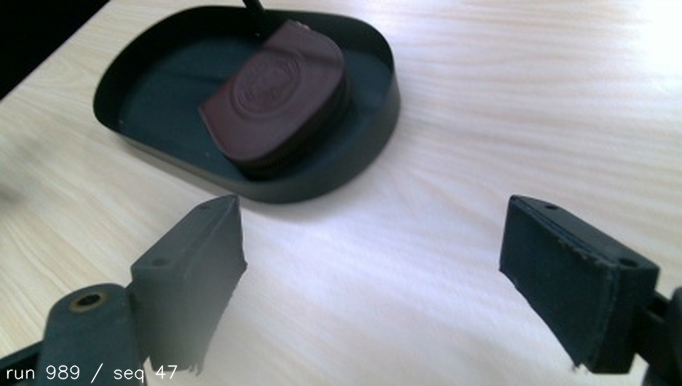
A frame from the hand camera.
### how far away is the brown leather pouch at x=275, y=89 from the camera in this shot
The z-distance from the camera to the brown leather pouch at x=275, y=89 is 23.9cm.

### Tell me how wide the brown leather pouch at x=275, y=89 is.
The span of the brown leather pouch at x=275, y=89 from edge to edge is 10.7cm.

